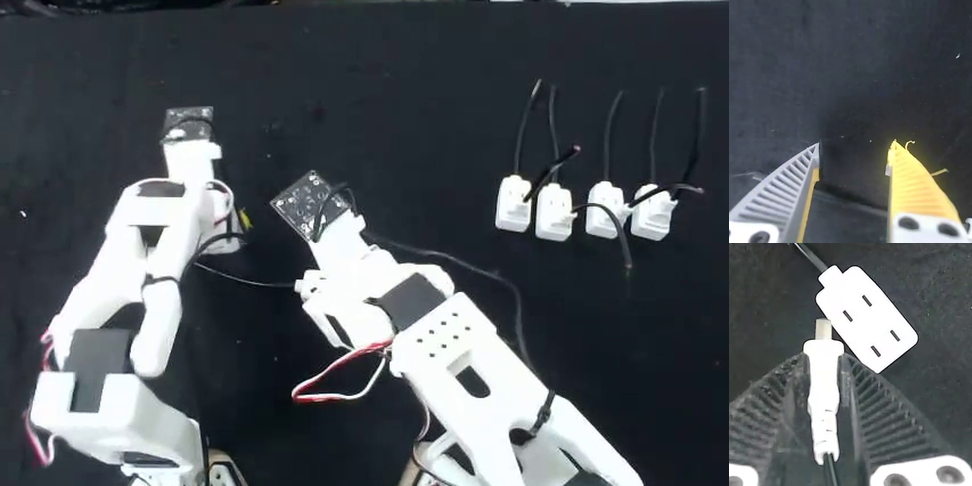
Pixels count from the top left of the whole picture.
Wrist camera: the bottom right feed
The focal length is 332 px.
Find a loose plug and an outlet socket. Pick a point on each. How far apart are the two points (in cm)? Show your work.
Loose plug: pixel (822, 390), depth ≈ 12.3 cm
Outlet socket: pixel (867, 318), depth ≈ 16.1 cm
Gap in the image plane ≈ 3.3 cm
Depth gap = 16.1 - 12.3 = 3.8 cm
Total distance = sqrt(gap in the image plane^2 + depth gap^2) = sqrt(3.3^2 + 3.8^2) = 5.0 cm
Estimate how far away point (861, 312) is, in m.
0.161
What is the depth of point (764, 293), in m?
0.178
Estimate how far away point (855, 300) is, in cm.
16.1
